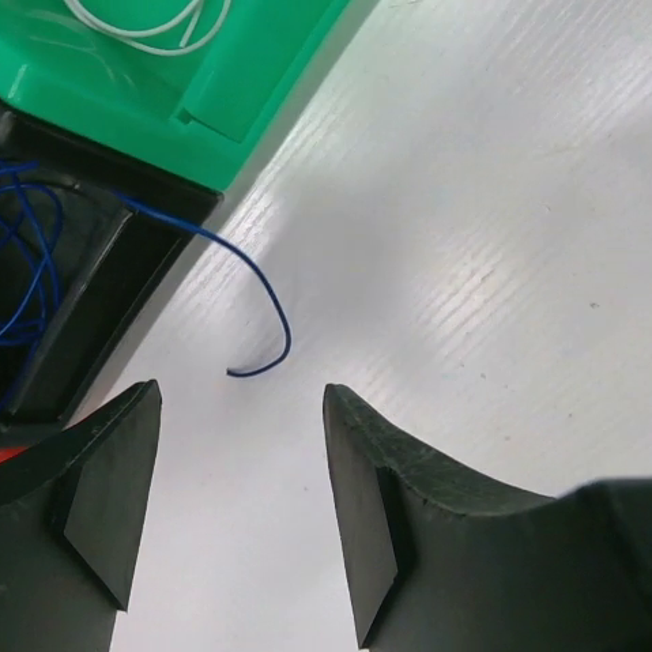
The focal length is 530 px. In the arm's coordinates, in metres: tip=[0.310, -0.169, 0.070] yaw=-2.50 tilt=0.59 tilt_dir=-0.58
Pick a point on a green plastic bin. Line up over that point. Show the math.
Green plastic bin: pixel (192, 115)
Going straight down, the gripper lands at: (278, 329)
Gap right in the image ≈ -0.013 m
Gap up in the image ≈ 0.072 m
Image right, in the arm's axes = (cos(yaw), sin(yaw)) = (cos(-2.50), sin(-2.50)) = (-0.801, -0.598)
Image up, in the arm's axes = (-sin(yaw), cos(yaw)) = (0.598, -0.801)
Move = gap right × image right + gap up × image up = -0.013 × (-0.801, -0.598) + 0.072 × (0.598, -0.801) = (0.053, -0.050) m
New position = tip + move = (0.310, -0.169) + (0.053, -0.050) = (0.363, -0.219) m
Distance to move = √(0.053² + (-0.050)²) = 0.073 m
Lined up before moving (within 0.02 m)? 0.073 ≥ 0.02, so no
